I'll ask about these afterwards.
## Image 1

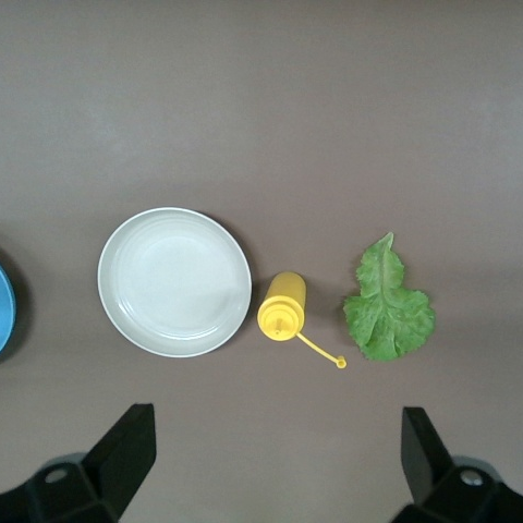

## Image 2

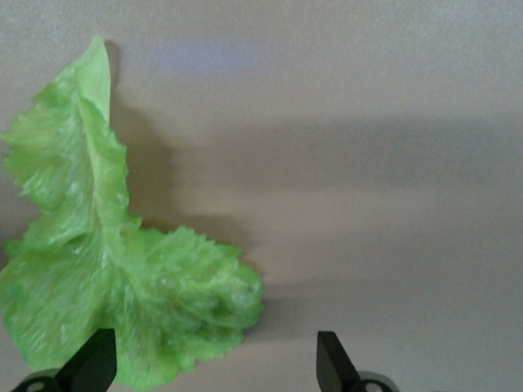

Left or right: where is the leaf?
left
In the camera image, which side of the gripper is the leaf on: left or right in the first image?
right
